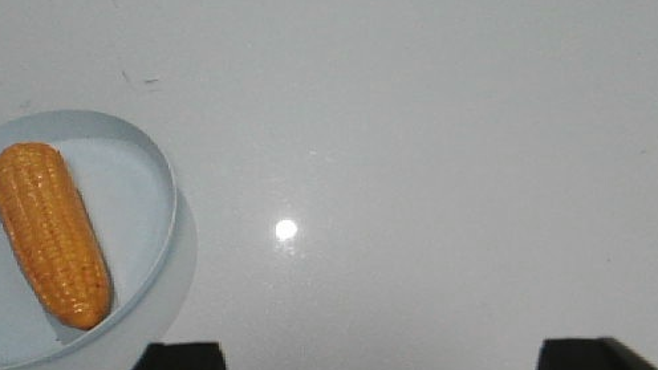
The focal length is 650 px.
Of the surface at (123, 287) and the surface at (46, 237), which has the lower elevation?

The surface at (123, 287).

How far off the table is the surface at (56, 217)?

~3.5 cm.

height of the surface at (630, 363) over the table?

~25.2 cm.

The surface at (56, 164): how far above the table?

~3.2 cm.

